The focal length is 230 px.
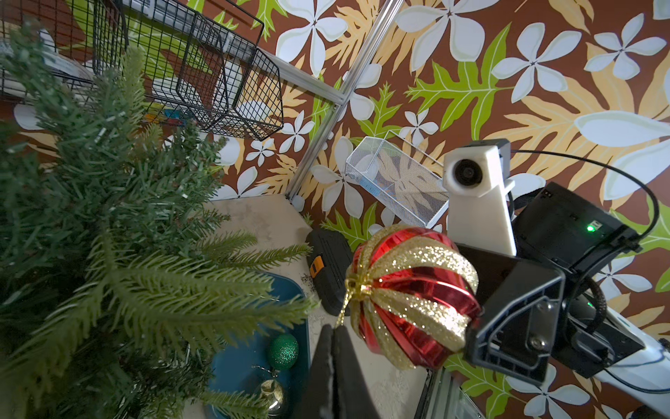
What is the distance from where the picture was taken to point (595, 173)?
0.474 metres

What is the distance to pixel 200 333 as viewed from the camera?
0.339 ft

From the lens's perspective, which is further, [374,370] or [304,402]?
[374,370]

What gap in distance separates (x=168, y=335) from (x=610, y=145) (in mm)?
731

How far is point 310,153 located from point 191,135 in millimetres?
693

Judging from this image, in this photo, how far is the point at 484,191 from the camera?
16.8 cm

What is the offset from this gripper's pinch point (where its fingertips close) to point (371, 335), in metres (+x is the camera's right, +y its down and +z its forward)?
(0.020, 0.013, 0.028)

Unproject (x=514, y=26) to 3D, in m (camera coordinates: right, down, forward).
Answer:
(0.405, -0.377, 0.521)

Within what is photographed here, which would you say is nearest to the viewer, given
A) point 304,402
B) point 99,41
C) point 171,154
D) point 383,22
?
point 304,402

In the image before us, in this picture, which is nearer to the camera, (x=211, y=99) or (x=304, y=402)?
(x=304, y=402)

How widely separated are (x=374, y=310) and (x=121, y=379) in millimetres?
167

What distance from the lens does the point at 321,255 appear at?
656 mm

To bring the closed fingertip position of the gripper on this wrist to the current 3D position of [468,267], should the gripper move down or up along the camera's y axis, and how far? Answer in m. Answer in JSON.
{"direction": "up", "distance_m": 0.021}

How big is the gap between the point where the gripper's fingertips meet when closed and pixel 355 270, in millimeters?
40

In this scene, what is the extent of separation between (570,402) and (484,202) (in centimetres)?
70.2

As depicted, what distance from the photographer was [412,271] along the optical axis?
0.114m

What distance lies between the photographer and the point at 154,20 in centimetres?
34.2

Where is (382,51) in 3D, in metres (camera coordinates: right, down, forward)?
(0.145, -0.436, 0.701)

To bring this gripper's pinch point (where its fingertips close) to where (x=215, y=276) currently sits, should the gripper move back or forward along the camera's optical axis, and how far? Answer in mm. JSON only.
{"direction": "forward", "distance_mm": 30}

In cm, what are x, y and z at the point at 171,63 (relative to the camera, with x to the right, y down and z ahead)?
(-28.1, -23.2, 40.4)

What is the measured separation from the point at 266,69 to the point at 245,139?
0.196 metres

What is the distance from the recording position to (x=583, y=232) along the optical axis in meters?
0.190

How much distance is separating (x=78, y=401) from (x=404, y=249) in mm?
200

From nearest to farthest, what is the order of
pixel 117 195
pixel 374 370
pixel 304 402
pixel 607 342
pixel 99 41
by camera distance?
1. pixel 304 402
2. pixel 117 195
3. pixel 607 342
4. pixel 99 41
5. pixel 374 370

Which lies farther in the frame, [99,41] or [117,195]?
[99,41]

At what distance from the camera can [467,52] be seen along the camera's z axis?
57.7 centimetres

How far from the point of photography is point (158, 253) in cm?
13.4
